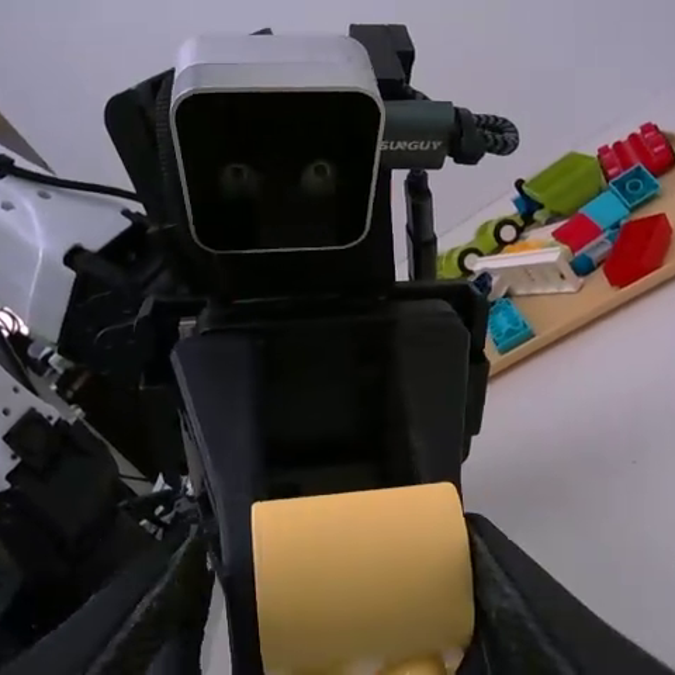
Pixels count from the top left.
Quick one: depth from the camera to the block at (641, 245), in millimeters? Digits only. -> 423
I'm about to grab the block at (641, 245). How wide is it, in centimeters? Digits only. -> 3.9
